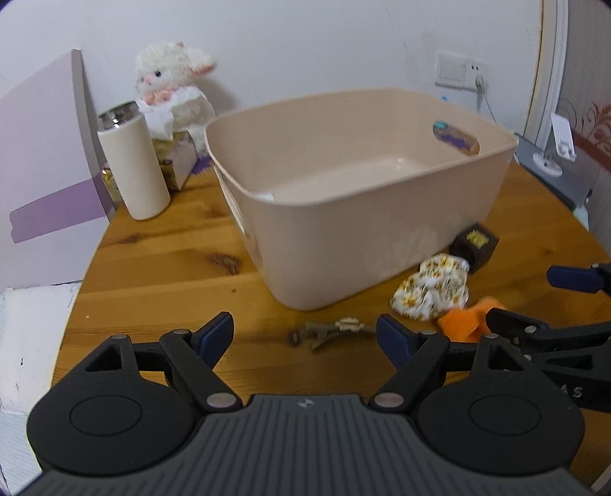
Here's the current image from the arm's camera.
Is it more than 400 mm from the camera to the small brown hair clip at pixel 331,331?
[A] Yes
[B] No
B

Need to know the nearer one: pixel 463,124 or pixel 389,410.
[A] pixel 389,410
[B] pixel 463,124
A

Along the viewing direction, how far away is the tissue box at pixel 176,160?
[A] 562 mm
[B] 373 mm
B

which is nearer, the cream flask at pixel 134,168 or the white plush rabbit at pixel 172,88
[A] the cream flask
[B] the white plush rabbit
A

Quick one: depth of pixel 380,126?
[A] 619 mm
[B] 369 mm
B

What's the depth of the wooden table at pixel 164,263 in this frame?
[A] 600 mm
[B] 1271 mm
[C] 284 mm
[D] 2691 mm
C

distance from camera to pixel 175,177?
[A] 187 mm
[B] 93 mm
[C] 374 mm
[D] 747 mm
C

